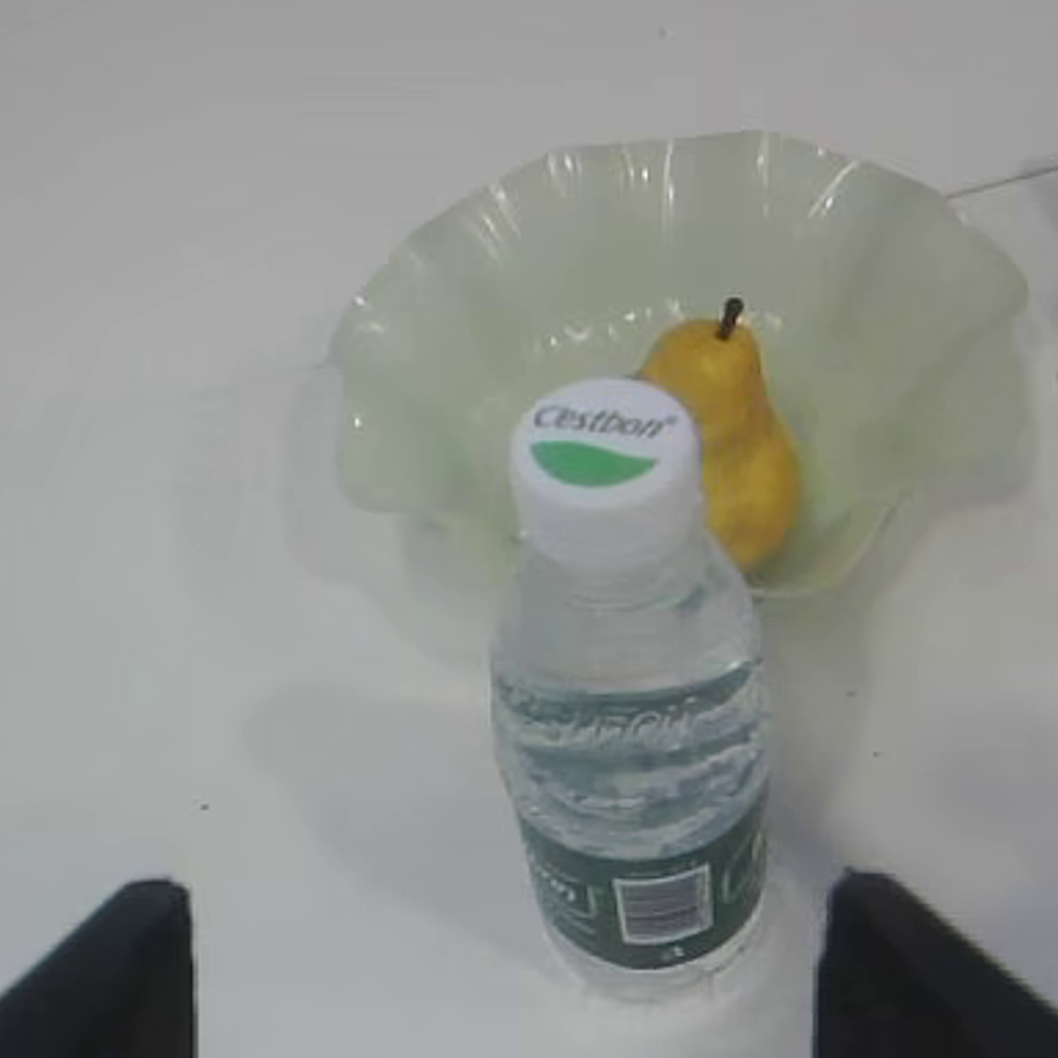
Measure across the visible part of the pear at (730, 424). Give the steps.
Actual span ~ 7.3 cm
Edges: (684, 324), (784, 541)
Span in the image = sqrt((784 - 684)**2 + (541 - 324)**2) = 239 px
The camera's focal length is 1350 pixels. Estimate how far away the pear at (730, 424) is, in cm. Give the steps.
Depth = focal length * actual span / span in the image = 1350 * 7.3 / 239 = 41.2 cm
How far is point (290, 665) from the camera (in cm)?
43.8
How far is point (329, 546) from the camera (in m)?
0.47
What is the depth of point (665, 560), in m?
0.23
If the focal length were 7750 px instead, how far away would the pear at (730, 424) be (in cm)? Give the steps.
Depth = focal length * actual span / span in the image = 7750 * 7.3 / 239 = 236.7 cm
